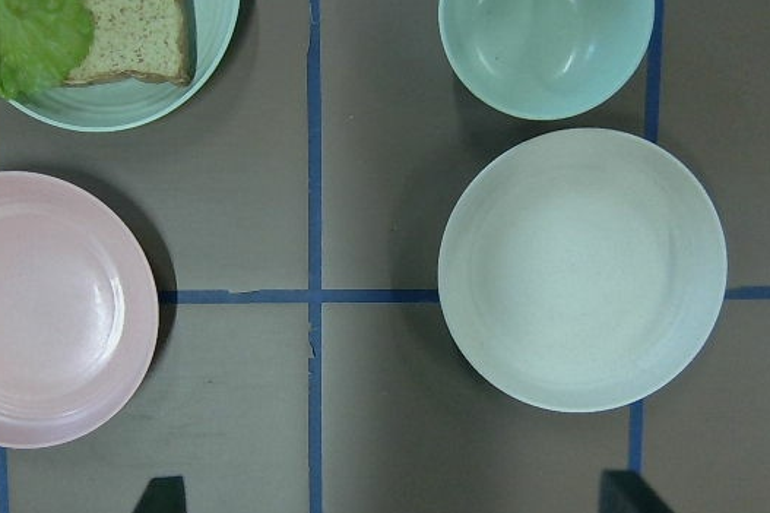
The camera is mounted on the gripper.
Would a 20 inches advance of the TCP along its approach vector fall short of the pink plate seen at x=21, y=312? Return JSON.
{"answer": false}
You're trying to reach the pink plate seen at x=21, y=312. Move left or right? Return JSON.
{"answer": "left"}
